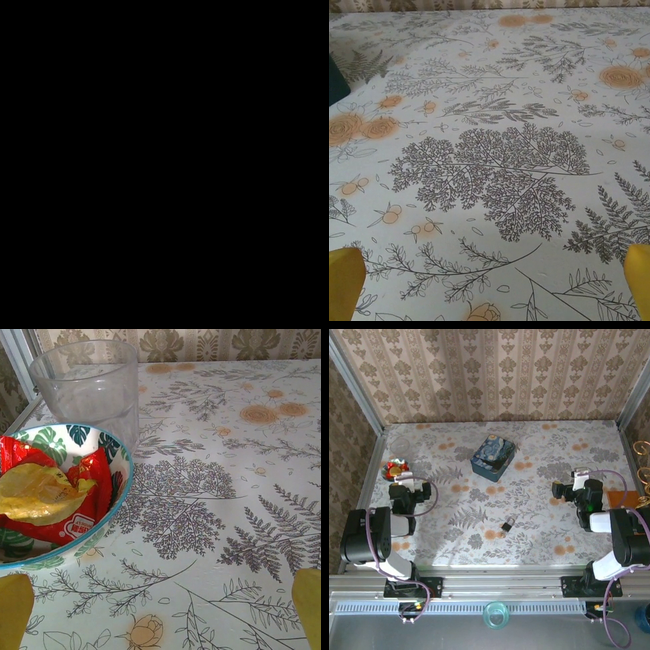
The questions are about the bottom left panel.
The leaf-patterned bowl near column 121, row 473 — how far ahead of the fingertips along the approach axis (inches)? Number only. 3.7
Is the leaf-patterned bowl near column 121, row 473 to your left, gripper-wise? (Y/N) Y
